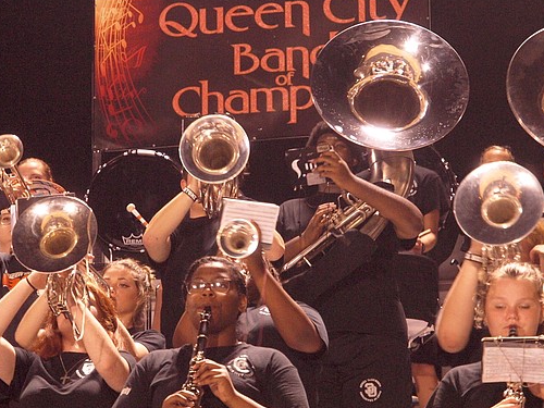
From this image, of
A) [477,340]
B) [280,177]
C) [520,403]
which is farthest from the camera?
[280,177]

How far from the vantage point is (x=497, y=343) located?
7302 millimetres

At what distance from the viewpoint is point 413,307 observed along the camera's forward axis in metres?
10.3

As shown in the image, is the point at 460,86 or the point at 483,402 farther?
the point at 460,86

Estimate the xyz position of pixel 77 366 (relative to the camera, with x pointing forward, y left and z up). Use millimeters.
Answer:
(8487, 692, -577)

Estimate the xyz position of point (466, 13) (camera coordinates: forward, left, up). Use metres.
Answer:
(13.64, -1.11, 1.09)

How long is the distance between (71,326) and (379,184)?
1649mm

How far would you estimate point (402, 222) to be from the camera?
927 centimetres

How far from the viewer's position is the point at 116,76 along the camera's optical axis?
46.0ft

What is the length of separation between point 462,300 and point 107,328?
1.33m

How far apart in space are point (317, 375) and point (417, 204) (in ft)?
6.02

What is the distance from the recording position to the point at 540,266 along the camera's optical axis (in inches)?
336

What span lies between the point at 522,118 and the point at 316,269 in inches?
41.0

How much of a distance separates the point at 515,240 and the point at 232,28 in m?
5.56

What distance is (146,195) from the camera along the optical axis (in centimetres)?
1114

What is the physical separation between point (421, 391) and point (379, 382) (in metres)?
1.48

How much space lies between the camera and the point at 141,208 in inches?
436

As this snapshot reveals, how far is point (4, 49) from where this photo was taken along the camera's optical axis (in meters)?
15.0

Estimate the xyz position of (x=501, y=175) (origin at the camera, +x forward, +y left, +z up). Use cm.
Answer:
(862, -83, 10)

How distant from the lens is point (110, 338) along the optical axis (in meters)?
8.39

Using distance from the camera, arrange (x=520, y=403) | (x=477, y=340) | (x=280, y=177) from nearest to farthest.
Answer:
(x=520, y=403) → (x=477, y=340) → (x=280, y=177)

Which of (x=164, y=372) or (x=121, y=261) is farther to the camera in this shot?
(x=121, y=261)
